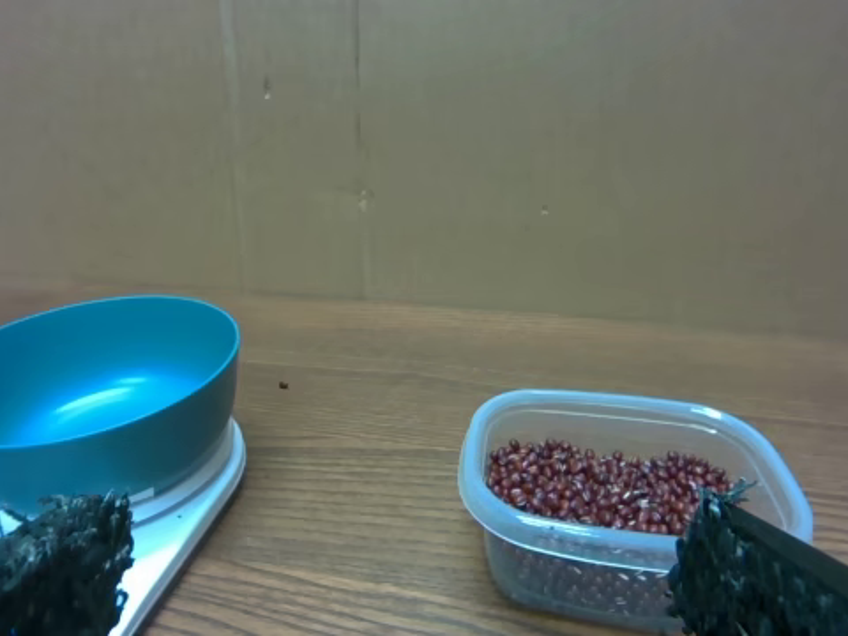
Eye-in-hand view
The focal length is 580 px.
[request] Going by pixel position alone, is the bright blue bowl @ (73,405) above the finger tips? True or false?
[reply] True
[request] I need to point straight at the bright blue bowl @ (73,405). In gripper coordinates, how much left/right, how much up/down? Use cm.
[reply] Left 22.7 centimeters, down 14.1 centimeters
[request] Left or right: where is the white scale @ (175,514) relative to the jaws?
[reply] Left
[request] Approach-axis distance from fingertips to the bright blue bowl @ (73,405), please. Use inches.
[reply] 9.7 inches
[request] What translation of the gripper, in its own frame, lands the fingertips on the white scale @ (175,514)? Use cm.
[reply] Left 13.4 centimeters, down 16.4 centimeters, forward 17.2 centimeters
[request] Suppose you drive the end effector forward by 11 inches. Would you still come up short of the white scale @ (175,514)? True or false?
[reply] False
